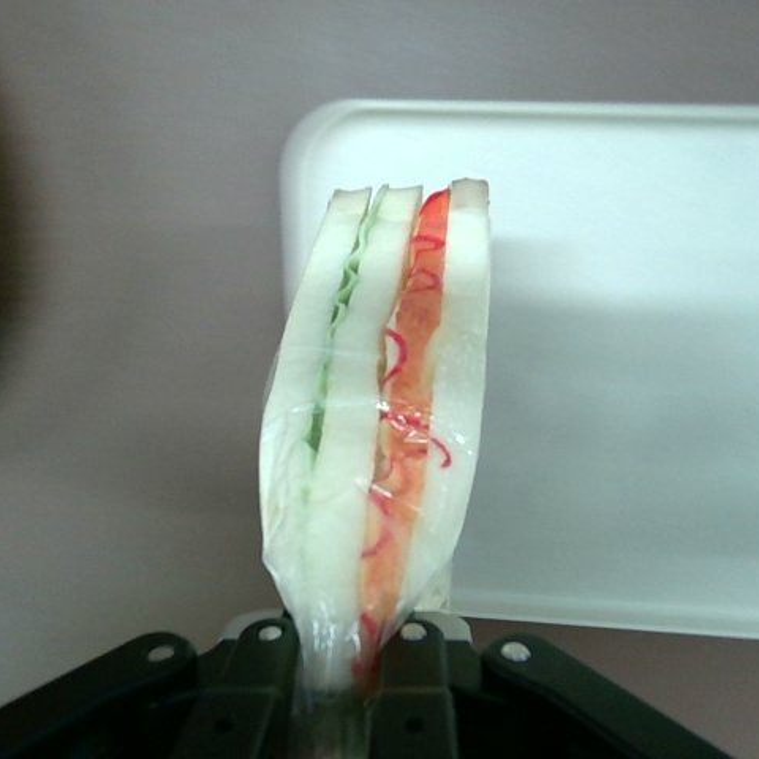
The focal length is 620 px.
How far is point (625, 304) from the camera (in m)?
0.292
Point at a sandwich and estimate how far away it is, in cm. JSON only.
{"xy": [378, 411], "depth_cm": 12.9}
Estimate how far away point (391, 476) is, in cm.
12.2
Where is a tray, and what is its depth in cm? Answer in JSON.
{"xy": [687, 364], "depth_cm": 29.8}
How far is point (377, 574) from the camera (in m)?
0.115
